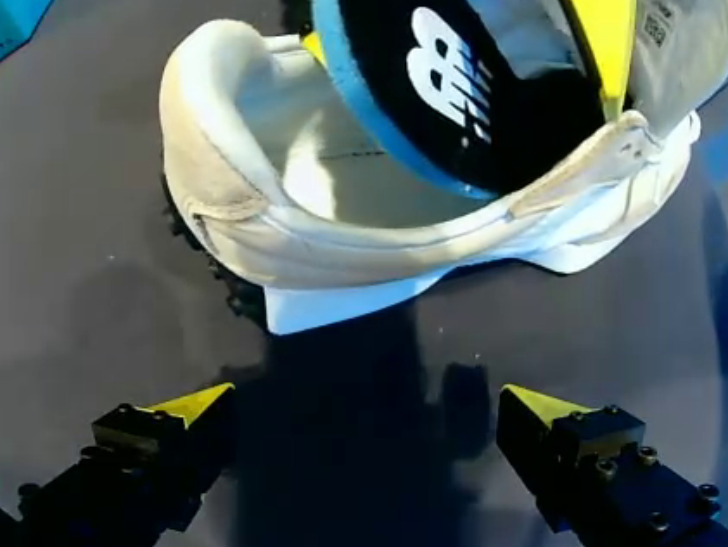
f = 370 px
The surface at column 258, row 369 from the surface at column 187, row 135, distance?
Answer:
123 millimeters
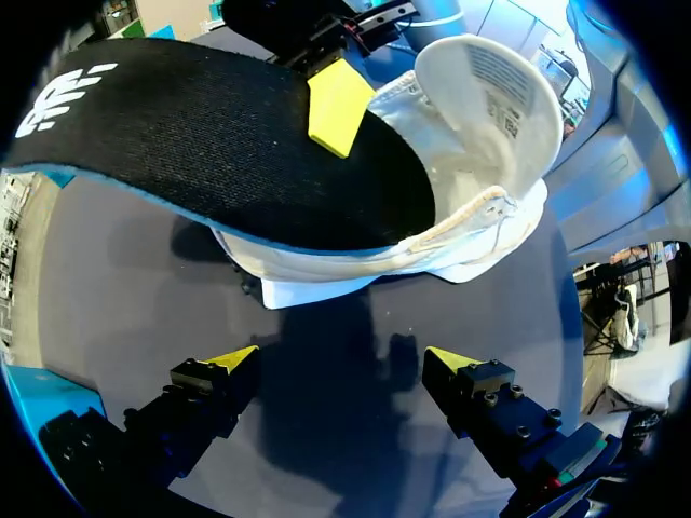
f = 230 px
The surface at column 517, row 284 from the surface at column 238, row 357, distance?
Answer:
248 millimeters
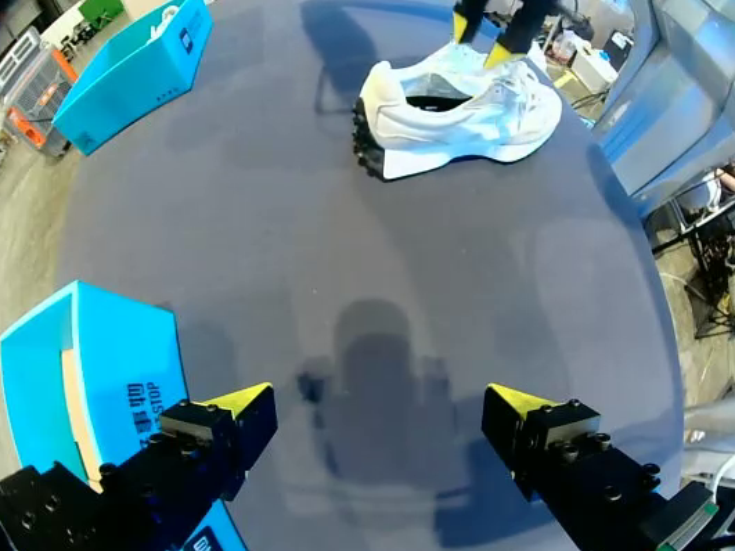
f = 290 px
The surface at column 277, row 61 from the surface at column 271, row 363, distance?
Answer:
473 millimeters
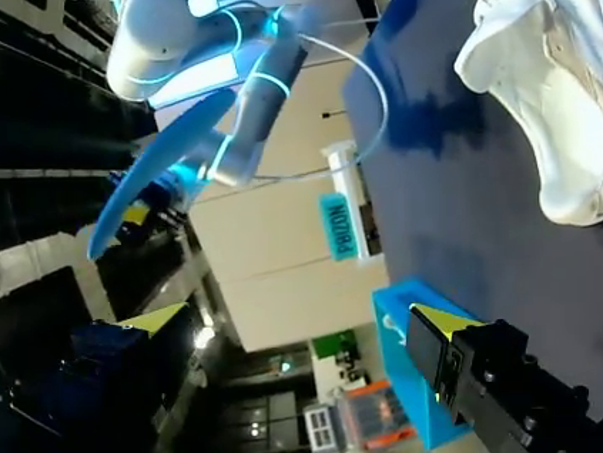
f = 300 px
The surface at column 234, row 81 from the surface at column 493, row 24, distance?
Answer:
2065 millimeters
